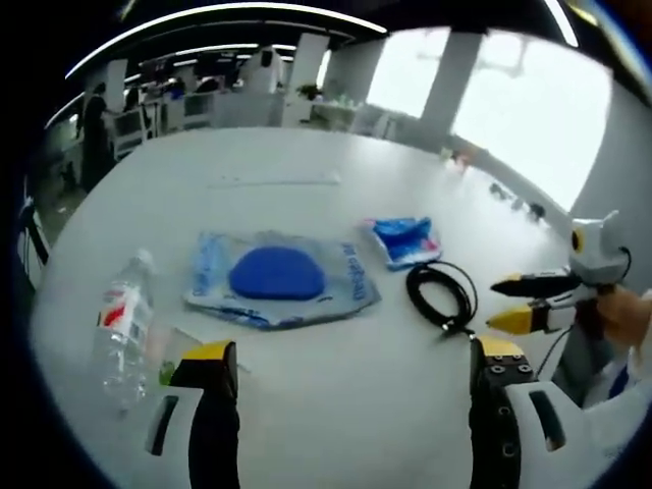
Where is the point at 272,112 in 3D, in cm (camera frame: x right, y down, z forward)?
(-42.6, -79.0, 100.5)

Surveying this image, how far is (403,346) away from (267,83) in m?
2.708

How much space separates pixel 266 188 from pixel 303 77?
519.5 centimetres

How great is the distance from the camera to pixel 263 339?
0.187m

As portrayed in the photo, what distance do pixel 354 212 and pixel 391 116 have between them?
9.442ft

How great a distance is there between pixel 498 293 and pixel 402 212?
0.853 ft

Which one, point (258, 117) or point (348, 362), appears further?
point (258, 117)

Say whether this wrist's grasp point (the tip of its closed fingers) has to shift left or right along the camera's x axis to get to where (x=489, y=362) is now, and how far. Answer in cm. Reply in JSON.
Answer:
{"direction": "right", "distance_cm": 6.7}

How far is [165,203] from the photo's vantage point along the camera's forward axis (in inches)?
11.60

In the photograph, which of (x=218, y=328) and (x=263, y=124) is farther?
(x=263, y=124)

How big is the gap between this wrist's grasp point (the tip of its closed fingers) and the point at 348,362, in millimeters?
89

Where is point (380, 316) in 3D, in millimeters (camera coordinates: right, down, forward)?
(39, 76, 241)

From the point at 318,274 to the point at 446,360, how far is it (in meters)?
0.185

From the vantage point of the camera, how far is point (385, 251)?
0.302 meters

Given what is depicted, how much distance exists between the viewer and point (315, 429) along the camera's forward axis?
0.135 m

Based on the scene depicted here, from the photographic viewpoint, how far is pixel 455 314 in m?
0.267

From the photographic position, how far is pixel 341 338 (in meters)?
0.210

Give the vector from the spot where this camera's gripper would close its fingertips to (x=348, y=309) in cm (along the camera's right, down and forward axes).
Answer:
(0.5, 1.3, 10.4)

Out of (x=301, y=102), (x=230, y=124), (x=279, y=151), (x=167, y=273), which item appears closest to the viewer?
(x=167, y=273)

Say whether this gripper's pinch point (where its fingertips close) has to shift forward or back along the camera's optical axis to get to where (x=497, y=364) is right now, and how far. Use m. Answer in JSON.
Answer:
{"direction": "back", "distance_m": 0.055}

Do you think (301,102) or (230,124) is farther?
(301,102)

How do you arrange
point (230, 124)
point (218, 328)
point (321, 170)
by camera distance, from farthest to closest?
1. point (230, 124)
2. point (321, 170)
3. point (218, 328)

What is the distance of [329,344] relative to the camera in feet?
0.661

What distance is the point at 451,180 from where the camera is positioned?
80.3 centimetres

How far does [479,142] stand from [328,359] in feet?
9.249

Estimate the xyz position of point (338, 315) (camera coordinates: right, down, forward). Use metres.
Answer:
(-0.009, 0.068, 0.223)

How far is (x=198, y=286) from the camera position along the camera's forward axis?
0.628 feet
